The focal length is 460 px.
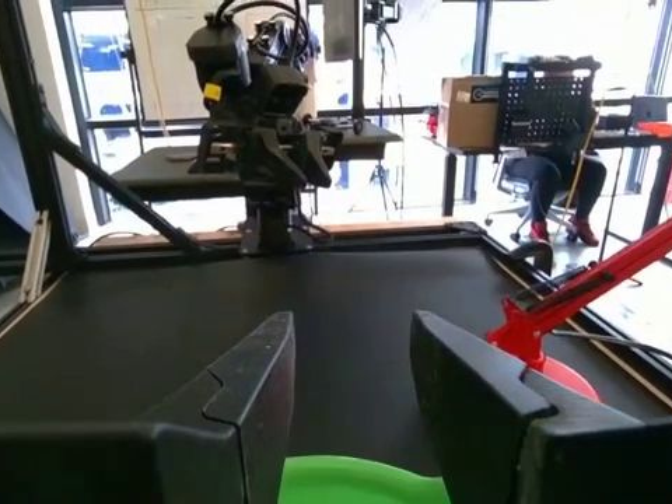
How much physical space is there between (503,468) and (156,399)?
1.443ft

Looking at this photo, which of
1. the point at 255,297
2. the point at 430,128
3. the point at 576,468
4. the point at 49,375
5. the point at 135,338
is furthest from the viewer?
the point at 430,128

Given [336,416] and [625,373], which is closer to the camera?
[336,416]

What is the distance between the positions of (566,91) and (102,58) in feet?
10.066

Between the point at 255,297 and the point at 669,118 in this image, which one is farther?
the point at 669,118

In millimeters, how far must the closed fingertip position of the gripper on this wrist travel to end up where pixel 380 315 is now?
490

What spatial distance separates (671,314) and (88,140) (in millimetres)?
3948

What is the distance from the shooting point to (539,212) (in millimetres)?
3147

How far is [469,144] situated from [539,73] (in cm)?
47.2

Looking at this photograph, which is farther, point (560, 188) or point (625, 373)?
point (560, 188)

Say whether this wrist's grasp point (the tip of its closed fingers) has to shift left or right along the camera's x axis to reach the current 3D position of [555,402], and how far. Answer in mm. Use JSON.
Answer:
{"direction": "right", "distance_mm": 25}

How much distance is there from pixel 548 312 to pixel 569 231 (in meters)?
3.226

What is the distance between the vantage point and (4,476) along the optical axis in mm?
34

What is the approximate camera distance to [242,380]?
68 millimetres

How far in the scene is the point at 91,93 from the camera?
3305 millimetres

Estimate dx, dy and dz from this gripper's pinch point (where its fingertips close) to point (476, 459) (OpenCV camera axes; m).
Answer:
(0.017, 0.015, -0.036)

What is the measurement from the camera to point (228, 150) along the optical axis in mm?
481

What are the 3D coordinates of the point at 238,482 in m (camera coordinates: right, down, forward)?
(-0.012, 0.029, 0.056)

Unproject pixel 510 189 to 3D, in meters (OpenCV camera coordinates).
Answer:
(1.267, -0.454, 3.360)

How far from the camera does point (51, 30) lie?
3064 mm

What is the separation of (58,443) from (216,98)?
0.534 meters

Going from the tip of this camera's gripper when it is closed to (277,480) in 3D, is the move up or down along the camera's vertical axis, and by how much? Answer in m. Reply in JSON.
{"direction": "down", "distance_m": 0.024}

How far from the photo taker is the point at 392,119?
345.1 centimetres

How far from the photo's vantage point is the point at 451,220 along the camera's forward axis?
929 millimetres

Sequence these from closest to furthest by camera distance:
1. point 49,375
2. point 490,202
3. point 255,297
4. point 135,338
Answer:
point 49,375
point 135,338
point 255,297
point 490,202

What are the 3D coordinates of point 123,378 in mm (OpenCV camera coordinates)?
(-225, 135, 471)

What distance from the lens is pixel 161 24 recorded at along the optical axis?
280.7 cm
